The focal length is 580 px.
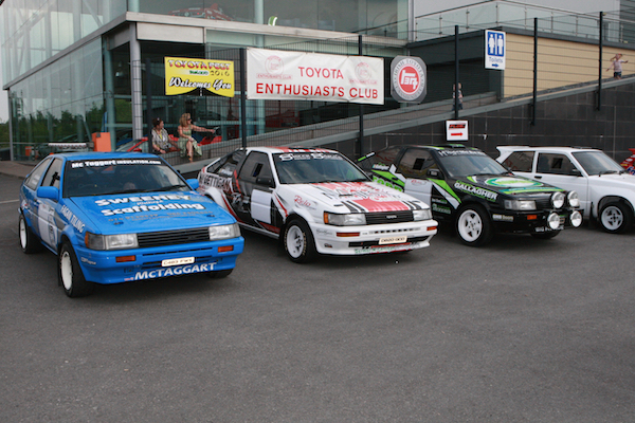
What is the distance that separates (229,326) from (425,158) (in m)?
5.86

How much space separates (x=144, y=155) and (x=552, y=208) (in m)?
5.96

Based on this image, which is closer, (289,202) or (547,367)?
(547,367)

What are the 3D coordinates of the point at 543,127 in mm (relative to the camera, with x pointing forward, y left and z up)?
(18781, -7294, 2716)

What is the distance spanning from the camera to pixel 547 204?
873 cm

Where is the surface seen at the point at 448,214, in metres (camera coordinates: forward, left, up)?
(9.49, -2.13, -0.04)

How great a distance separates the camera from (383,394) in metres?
3.78

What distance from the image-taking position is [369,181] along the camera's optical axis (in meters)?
8.90

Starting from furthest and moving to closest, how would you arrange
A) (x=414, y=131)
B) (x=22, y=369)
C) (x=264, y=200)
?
(x=414, y=131) → (x=264, y=200) → (x=22, y=369)

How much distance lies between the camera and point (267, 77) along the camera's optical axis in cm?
1299

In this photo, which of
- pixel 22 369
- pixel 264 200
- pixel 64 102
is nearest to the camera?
pixel 22 369

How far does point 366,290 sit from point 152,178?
3.04 meters

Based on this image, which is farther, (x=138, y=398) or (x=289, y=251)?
(x=289, y=251)

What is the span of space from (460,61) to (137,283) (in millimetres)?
15487

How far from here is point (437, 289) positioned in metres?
6.45

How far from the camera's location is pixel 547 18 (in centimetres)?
2100

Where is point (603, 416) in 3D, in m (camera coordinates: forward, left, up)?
(3.50, -1.72, -1.23)

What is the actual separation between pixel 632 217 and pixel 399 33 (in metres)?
14.8

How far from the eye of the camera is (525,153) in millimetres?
11328

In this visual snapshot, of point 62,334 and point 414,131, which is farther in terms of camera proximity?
point 414,131

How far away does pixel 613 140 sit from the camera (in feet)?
68.6

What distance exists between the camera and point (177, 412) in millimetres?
3508

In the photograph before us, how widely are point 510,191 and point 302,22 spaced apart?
50.7 feet
